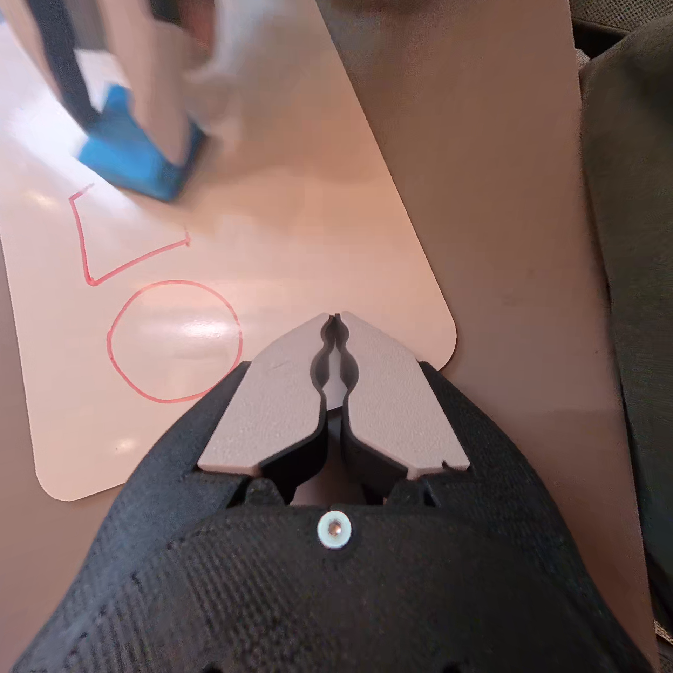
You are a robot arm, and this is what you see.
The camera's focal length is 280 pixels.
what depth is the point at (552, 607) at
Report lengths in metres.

The camera is 0.042 metres from the point at (552, 607).

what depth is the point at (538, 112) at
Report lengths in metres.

The camera is 0.157 metres from the point at (538, 112).

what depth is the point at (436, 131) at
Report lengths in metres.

The camera is 0.160 metres from the point at (436, 131).

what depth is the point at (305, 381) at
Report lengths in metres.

The camera is 0.088 metres from the point at (305, 381).

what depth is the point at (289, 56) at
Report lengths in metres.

The camera is 0.175 metres from the point at (289, 56).

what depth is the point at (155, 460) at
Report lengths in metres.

The camera is 0.065 metres from the point at (155, 460).

